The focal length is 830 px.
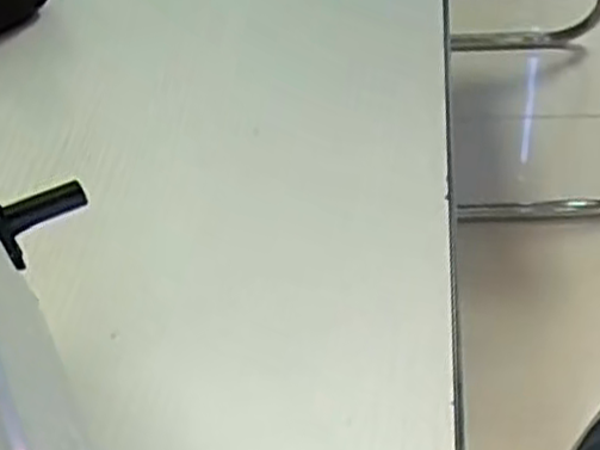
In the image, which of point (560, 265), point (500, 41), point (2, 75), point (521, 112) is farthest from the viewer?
point (500, 41)

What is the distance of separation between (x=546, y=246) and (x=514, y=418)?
0.350 m

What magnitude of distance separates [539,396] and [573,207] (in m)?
0.380

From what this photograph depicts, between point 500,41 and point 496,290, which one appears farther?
point 500,41

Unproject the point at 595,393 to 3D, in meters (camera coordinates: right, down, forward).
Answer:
(0.544, 0.310, 1.515)

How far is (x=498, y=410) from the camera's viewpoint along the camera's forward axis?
1.520 metres

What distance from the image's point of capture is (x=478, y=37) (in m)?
1.721

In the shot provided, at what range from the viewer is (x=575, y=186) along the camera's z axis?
1.693 m

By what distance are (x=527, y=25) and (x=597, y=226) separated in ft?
1.690

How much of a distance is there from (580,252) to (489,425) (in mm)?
370

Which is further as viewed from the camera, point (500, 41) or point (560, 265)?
point (500, 41)

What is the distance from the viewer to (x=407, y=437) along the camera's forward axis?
0.255 m

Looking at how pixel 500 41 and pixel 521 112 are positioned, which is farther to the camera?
pixel 500 41

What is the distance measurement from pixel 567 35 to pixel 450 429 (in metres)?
1.605

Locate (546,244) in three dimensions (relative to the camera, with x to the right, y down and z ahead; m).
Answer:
(0.413, 0.032, 1.379)

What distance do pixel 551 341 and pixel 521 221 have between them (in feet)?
0.847

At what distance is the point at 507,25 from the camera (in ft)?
5.495

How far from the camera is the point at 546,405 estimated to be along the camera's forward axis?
4.960ft

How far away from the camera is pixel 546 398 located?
1.510m

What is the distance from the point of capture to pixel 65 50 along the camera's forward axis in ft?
1.544

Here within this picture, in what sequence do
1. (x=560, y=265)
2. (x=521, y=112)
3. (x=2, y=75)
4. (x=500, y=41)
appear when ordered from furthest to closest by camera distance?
1. (x=500, y=41)
2. (x=521, y=112)
3. (x=560, y=265)
4. (x=2, y=75)

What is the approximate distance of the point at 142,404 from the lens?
0.277 m

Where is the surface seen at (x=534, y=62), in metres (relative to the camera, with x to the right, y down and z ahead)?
(0.510, -0.353, 1.788)
